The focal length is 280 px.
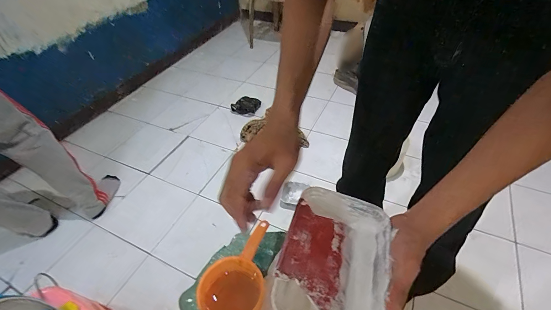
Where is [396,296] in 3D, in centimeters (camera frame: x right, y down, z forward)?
(12.1, 14.1, 27.7)

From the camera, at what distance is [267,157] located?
0.320 metres

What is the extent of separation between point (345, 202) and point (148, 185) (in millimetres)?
1130

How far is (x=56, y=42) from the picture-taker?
125.6 centimetres

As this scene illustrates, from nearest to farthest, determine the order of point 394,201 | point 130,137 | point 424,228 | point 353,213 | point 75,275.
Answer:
point 424,228 < point 353,213 < point 75,275 < point 394,201 < point 130,137

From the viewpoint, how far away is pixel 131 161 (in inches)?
56.82

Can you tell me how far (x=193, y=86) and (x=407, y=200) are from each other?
152.6 centimetres

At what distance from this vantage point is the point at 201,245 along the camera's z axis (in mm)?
1046

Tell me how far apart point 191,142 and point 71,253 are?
65.5 centimetres

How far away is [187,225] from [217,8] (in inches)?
76.83

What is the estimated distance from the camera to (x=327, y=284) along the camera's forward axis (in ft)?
1.001

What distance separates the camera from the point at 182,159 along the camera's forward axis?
4.392 feet

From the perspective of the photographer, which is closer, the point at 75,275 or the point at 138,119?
the point at 75,275

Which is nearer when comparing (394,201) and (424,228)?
(424,228)

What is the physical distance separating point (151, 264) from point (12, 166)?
81.2cm

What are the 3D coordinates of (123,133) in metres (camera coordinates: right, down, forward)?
(-0.826, -0.115, 1.507)

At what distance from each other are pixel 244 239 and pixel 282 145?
51.2 cm

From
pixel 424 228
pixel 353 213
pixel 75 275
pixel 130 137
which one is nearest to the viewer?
pixel 424 228

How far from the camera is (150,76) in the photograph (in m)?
1.922

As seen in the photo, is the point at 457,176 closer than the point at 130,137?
Yes

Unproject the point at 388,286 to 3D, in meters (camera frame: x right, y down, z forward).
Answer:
(0.116, 0.135, 0.285)

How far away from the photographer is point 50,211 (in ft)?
3.577

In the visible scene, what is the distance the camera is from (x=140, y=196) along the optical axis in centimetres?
124.5
